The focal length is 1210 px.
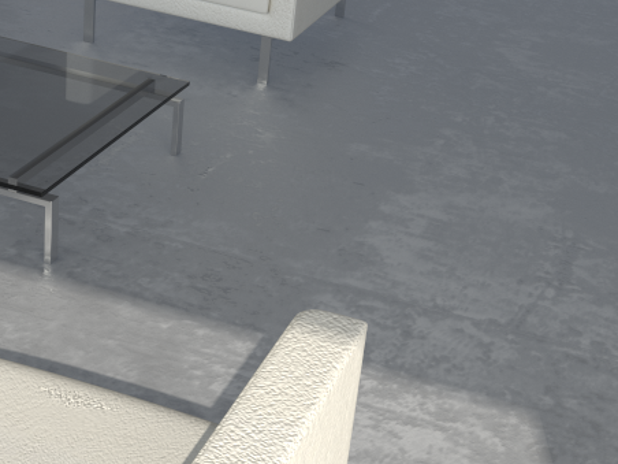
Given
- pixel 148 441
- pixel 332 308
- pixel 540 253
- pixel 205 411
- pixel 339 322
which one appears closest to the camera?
pixel 339 322

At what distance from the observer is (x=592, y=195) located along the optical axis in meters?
3.27

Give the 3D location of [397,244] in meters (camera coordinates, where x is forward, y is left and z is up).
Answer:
(2.92, -0.21, -0.03)

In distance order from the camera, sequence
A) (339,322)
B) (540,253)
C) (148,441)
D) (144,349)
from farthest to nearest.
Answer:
(540,253)
(144,349)
(148,441)
(339,322)

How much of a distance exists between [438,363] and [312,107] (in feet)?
4.25

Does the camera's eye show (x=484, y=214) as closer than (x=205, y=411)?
No

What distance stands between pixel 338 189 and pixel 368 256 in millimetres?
339

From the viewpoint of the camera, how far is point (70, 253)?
8.95ft

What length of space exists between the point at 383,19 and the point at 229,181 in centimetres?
150

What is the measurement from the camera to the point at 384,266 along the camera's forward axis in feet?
9.24

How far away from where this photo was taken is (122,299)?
102 inches

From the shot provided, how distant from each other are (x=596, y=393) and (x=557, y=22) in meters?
2.43

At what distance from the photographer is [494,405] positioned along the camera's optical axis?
2.39 meters

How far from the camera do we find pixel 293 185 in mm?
3132

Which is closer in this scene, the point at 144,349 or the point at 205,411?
the point at 205,411

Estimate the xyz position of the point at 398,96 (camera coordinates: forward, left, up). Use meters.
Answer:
(3.74, -0.28, 0.42)

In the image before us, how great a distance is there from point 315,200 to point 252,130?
428 millimetres

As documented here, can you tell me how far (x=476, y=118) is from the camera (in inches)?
144

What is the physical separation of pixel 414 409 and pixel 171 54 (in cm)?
187

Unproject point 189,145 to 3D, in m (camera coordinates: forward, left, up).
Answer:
(3.28, 0.32, 0.23)

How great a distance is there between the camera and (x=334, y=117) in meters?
3.55

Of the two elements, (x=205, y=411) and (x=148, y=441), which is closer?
(x=148, y=441)

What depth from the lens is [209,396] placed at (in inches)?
91.6
